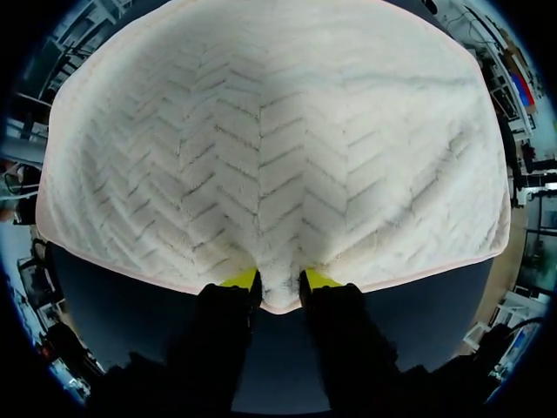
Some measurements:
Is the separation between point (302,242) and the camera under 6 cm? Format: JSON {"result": false}
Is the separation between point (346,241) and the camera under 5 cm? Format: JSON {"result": false}
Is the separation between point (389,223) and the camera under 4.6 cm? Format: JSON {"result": false}
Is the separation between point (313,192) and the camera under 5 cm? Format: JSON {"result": false}
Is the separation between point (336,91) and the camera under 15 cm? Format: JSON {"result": true}
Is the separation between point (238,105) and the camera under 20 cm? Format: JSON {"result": true}
